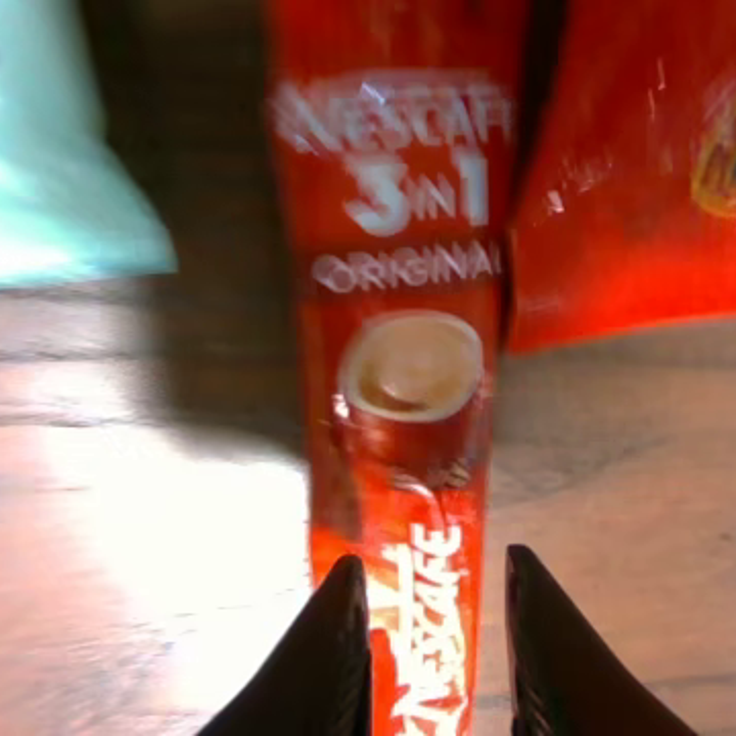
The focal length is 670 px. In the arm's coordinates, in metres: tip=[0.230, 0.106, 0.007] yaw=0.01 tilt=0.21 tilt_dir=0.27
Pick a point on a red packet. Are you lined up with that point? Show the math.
Red packet: pixel (393, 90)
Spot straight below the gripper: (417, 601)
Gap right in the image ≈ -0.002 m
Gap up in the image ≈ 0.069 m
Image right, in the arm's axes = (cos(yaw), sin(yaw)) = (cos(0.01), sin(0.01)) = (1.000, 0.010)
Image up, in the arm's axes = (-sin(yaw), cos(yaw)) = (-0.010, 1.000)
Move = gap right · image right + gap up · image up = -0.002 · (1.000, 0.010) + 0.069 · (-0.010, 1.000) = (-0.003, 0.069) m
Goal = tip + move = (0.230, 0.106) + (-0.003, 0.069) = (0.227, 0.175) m
Distance to move = √((-0.003)² + 0.069²) = 0.069 m
Lined up (within 0.02 m)? 0.069 ≥ 0.02, so no
